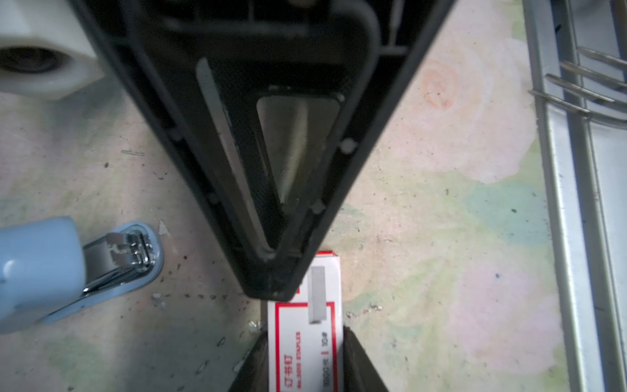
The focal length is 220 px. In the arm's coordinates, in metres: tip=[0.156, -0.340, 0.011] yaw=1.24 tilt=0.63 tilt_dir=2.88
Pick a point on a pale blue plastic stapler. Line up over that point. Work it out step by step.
Pale blue plastic stapler: pixel (44, 271)
Where the gripper would land: (303, 341)
Error right in the picture ≈ -0.076 m
Error up in the picture ≈ 0.030 m
Picture right, in the arm's axes = (cos(yaw), sin(yaw)) = (cos(1.24), sin(1.24)) = (0.325, 0.946)
Picture up, in the arm's axes = (-sin(yaw), cos(yaw)) = (-0.946, 0.325)
Move = error right × picture right + error up × picture up = -0.076 × (0.325, 0.946) + 0.030 × (-0.946, 0.325) = (-0.053, -0.062) m
Goal = tip + move = (0.156, -0.340) + (-0.053, -0.062) = (0.103, -0.402) m
Length of the move = √((-0.053)² + (-0.062)²) = 0.082 m
Already lined up (within 0.02 m)? 0.082 ≥ 0.02, so no
